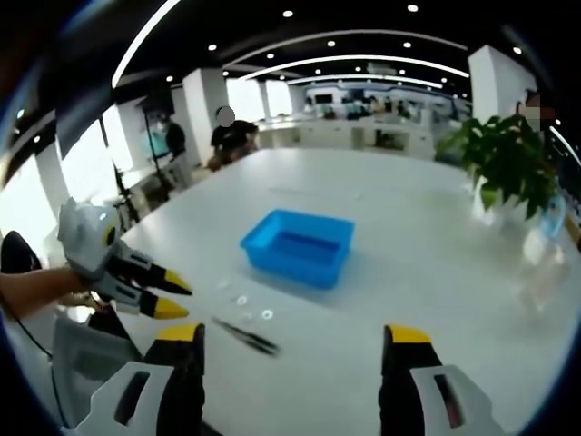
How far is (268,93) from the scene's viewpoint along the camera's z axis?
462.8cm

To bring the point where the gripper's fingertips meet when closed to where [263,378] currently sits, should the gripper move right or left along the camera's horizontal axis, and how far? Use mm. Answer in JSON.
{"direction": "left", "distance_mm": 39}

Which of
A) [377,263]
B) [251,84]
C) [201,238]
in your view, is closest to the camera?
[377,263]

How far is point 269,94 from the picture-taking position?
4.654 m

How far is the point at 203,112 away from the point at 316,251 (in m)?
3.966

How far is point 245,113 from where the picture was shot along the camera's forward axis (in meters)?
4.394

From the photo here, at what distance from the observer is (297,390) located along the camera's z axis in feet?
0.554

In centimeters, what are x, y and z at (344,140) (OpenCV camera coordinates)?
(69.8, -123.4, 231.8)

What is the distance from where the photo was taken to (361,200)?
498 millimetres

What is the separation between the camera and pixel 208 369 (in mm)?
193

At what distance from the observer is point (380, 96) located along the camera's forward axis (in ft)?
12.018

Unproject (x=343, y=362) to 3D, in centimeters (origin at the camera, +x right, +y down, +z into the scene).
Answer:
(6.2, 15.9, 19.0)

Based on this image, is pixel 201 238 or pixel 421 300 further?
pixel 201 238

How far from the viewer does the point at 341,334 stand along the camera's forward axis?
22.3cm

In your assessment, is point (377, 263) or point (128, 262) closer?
point (128, 262)

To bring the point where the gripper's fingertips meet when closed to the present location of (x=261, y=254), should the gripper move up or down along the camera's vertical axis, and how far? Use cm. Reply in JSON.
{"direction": "up", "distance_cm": 2.5}

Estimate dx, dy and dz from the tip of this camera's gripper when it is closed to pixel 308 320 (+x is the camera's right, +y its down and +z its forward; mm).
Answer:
(18, 61, 123)

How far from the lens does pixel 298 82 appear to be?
14.822ft

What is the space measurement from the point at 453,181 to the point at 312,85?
5.707m

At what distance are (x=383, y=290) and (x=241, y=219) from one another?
1.239ft

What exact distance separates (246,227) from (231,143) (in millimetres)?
2064

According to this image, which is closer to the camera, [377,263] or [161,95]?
[377,263]

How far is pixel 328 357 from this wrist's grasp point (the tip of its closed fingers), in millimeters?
126

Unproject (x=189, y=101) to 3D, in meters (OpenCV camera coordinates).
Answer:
(-2.104, -2.668, 2.836)

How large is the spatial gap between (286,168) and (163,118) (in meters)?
1.546

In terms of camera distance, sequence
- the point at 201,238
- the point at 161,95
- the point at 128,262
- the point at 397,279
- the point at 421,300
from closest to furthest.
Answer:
the point at 128,262, the point at 421,300, the point at 397,279, the point at 201,238, the point at 161,95

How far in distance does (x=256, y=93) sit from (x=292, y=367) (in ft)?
19.810
